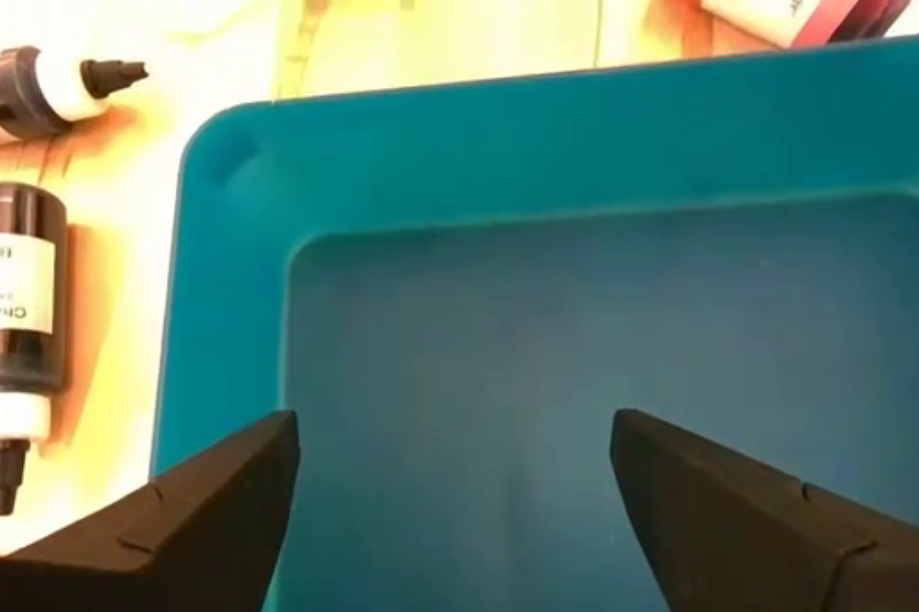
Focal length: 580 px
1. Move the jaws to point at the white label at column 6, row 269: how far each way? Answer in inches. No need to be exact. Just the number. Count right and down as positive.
-6, 0
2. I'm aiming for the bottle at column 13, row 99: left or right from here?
left
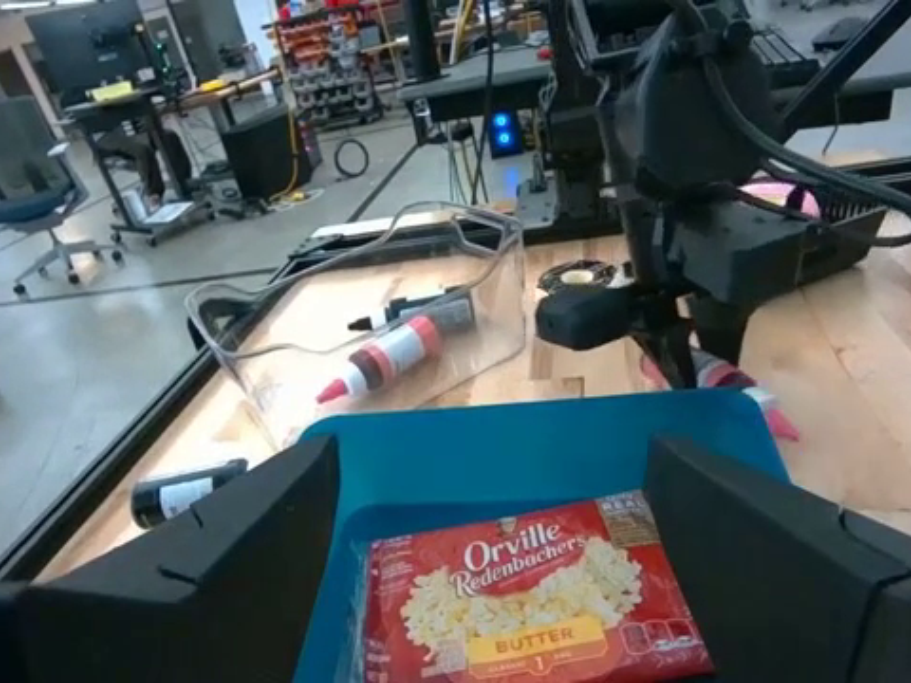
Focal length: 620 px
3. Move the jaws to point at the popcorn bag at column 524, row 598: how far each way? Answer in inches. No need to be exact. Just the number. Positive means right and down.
1, 6
